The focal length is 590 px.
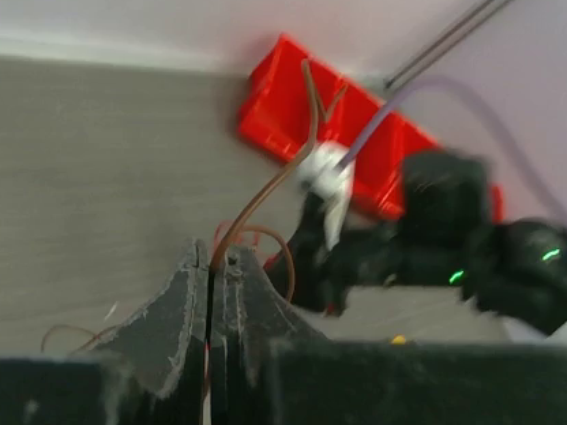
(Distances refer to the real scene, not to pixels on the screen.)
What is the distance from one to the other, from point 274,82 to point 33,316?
1.743 ft

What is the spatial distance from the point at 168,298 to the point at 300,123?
0.88 m

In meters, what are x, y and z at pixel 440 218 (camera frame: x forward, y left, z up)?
(0.486, -0.125, -0.004)

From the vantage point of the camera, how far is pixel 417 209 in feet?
1.60

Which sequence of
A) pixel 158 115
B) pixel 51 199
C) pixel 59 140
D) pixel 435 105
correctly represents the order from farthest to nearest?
pixel 435 105, pixel 158 115, pixel 59 140, pixel 51 199

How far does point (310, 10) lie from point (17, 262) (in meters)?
0.55

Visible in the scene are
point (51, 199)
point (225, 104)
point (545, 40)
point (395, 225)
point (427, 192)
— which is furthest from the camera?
point (545, 40)

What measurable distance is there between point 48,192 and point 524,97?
0.78m

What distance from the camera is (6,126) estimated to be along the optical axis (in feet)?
2.18

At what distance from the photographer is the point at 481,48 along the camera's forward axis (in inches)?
41.84

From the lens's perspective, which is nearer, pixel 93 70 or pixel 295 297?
pixel 295 297

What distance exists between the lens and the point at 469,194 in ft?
1.54

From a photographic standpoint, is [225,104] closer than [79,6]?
No

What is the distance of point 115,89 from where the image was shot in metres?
0.79

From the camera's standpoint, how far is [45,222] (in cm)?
64.0

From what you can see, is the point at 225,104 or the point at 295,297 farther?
the point at 225,104

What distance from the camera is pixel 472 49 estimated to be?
1.08 metres

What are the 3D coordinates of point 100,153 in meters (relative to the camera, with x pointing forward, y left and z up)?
(0.727, 0.233, 0.075)

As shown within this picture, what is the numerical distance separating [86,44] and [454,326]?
0.71 m

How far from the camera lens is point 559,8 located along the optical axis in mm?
963

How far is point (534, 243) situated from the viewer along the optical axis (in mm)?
477

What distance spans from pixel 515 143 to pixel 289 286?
2.161ft

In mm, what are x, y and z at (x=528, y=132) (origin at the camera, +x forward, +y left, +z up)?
(1019, -407, 135)
